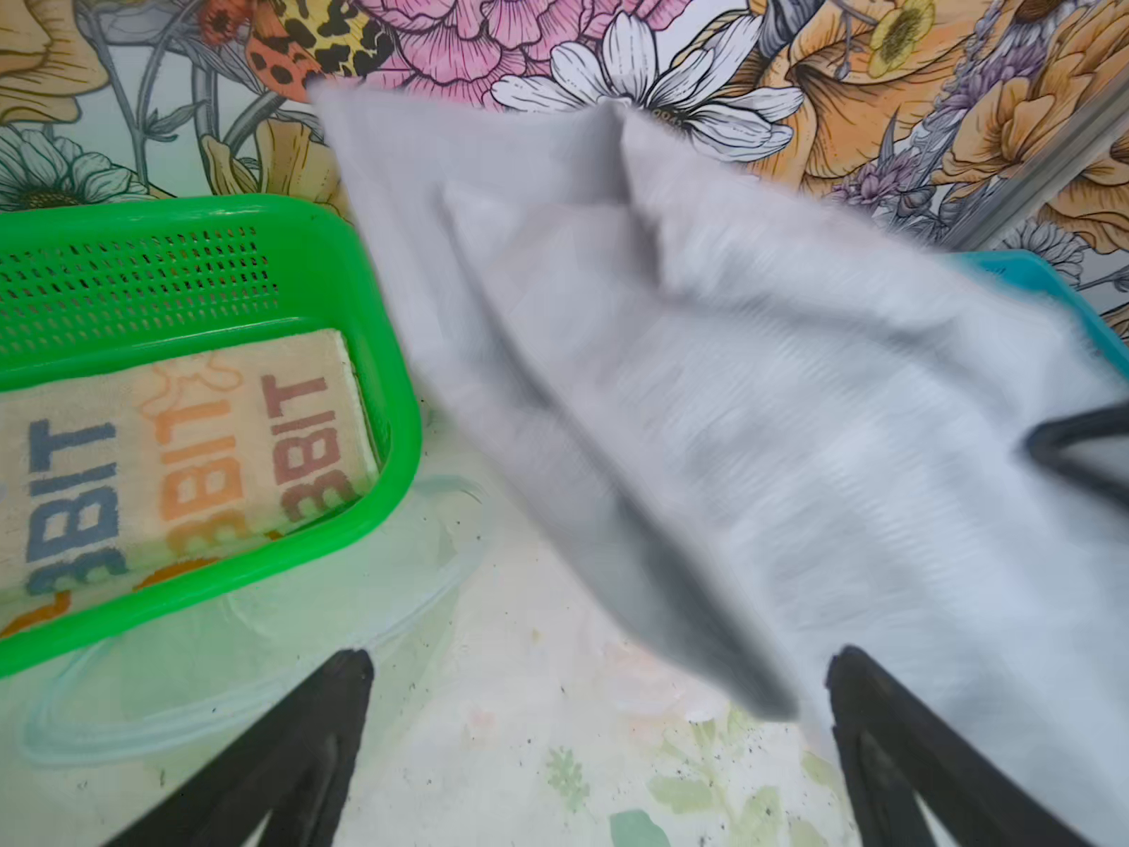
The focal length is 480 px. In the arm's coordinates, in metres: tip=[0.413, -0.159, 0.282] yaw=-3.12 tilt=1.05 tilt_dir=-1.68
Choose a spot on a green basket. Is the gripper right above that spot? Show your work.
Green basket: at (88, 289)
Where the gripper would land: (505, 722)
Offset right in the image ≈ -0.316 m
Offset up in the image ≈ 0.242 m
Image right, in the arm's axes = (cos(yaw), sin(yaw)) = (cos(-3.12), sin(-3.12)) = (-1.000, -0.022)
Image up, in the arm's axes = (-sin(yaw), cos(yaw)) = (0.022, -1.000)
Move = offset right · image right + offset up · image up = -0.316 · (-1.000, -0.022) + 0.242 · (0.022, -1.000) = (0.321, -0.235) m
Target = tip + move = (0.413, -0.159) + (0.321, -0.235) = (0.734, -0.394) m
Length of the move = √(0.321² + (-0.235)²) = 0.398 m
Lined up (within 0.02 m)? 0.398 ≥ 0.02, so no
